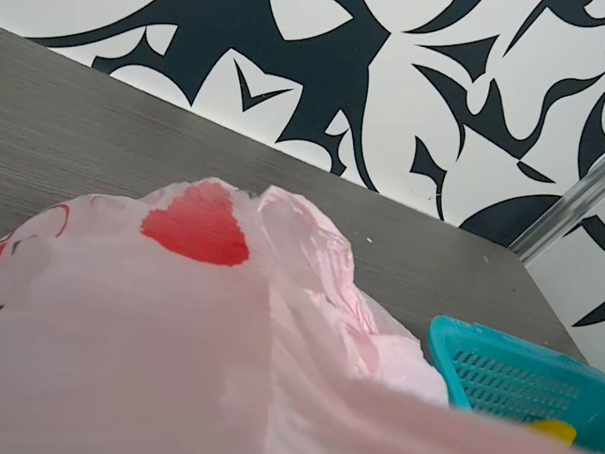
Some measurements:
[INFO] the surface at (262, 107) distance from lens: 63.8 cm
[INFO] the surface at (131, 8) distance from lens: 52.1 cm
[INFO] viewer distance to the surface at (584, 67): 74.2 cm
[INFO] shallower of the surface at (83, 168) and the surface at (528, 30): the surface at (83, 168)
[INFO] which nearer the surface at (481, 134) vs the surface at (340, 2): the surface at (340, 2)
